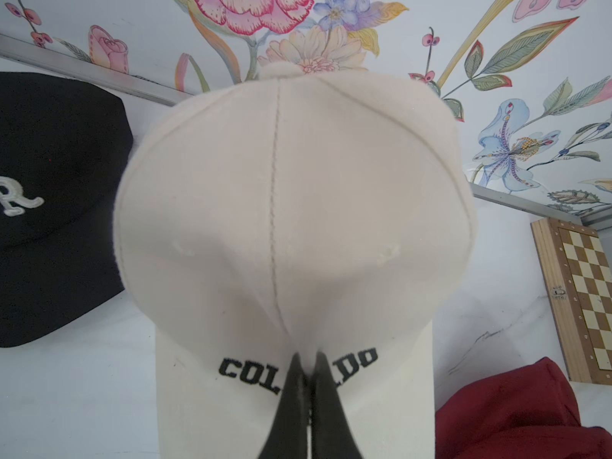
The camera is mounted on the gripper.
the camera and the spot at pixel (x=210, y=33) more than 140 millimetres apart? Yes.
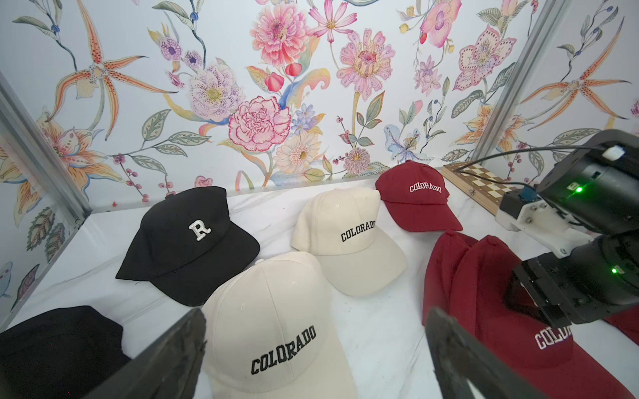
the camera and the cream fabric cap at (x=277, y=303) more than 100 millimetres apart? Yes.
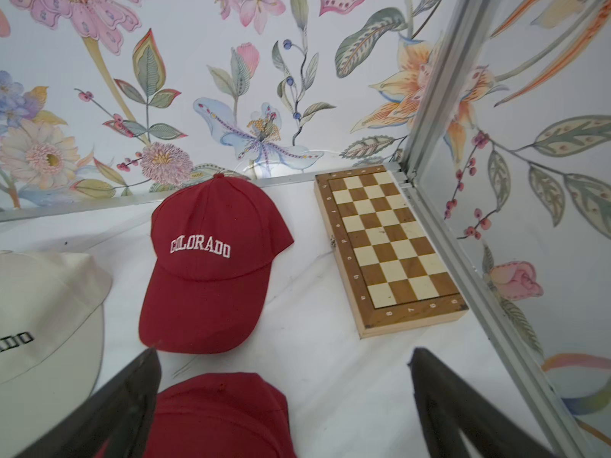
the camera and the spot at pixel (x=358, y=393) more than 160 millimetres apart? Yes.
